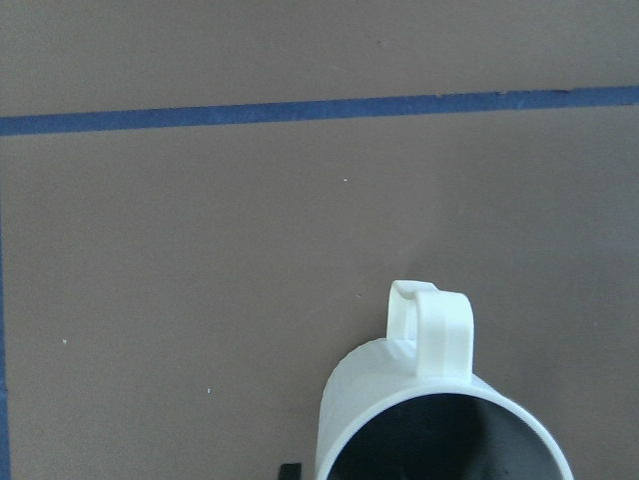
Q1. Let me know the depth of the spot at pixel 153,272. Give it in centimetres. Just the number.
A1. 24.0

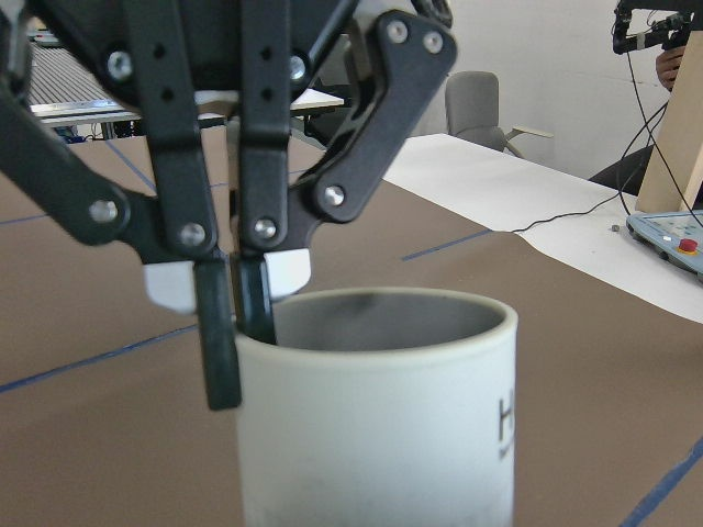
Q2. Let me know the depth of the spot at pixel 669,376. Give it in centimetres. Just the number.
A2. 52.0

